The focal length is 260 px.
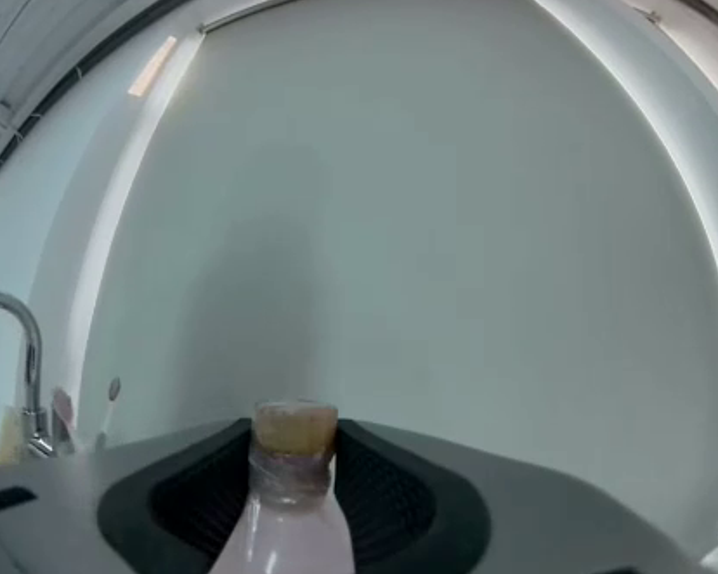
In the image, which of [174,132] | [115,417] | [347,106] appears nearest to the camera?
[115,417]

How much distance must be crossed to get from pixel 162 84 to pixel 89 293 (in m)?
0.839

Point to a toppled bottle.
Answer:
[276,571]

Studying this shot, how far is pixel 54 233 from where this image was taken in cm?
34.5

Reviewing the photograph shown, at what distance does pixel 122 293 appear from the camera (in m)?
0.438

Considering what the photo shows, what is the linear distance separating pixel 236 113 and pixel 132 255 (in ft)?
1.523

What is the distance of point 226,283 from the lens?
1.376 ft

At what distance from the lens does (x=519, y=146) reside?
456mm

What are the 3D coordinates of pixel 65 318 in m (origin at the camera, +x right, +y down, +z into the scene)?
(-0.674, 0.079, 0.369)

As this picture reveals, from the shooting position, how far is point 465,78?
1.717 feet

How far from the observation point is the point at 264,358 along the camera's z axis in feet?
1.235

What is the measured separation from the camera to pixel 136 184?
544 millimetres

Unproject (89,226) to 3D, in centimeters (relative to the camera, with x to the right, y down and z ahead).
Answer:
(-67.9, -16.2, 43.9)

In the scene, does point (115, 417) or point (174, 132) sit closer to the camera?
point (115, 417)

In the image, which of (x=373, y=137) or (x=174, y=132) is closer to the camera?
(x=373, y=137)

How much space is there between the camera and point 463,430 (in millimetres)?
331

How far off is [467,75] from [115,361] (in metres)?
1.035

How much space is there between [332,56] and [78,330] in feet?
3.290
